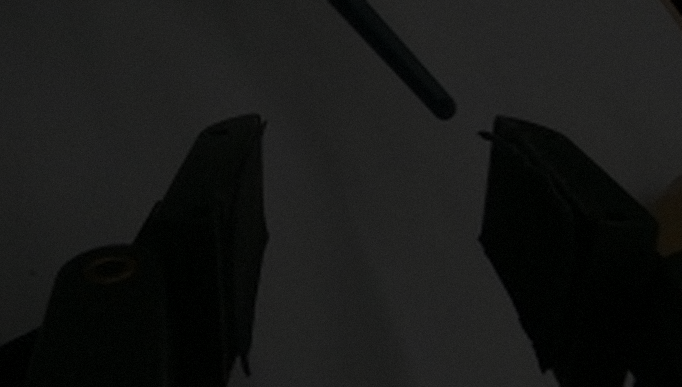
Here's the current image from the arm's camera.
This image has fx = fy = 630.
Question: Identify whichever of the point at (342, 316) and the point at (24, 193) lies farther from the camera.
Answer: The point at (342, 316).

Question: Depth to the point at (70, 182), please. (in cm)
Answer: ~13.4 cm.

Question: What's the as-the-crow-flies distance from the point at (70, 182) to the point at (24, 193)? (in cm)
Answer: ~1.0 cm.

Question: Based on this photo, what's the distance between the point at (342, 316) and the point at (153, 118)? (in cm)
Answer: ~6.8 cm.

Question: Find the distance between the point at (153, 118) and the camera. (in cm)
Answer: ~15.3 cm.

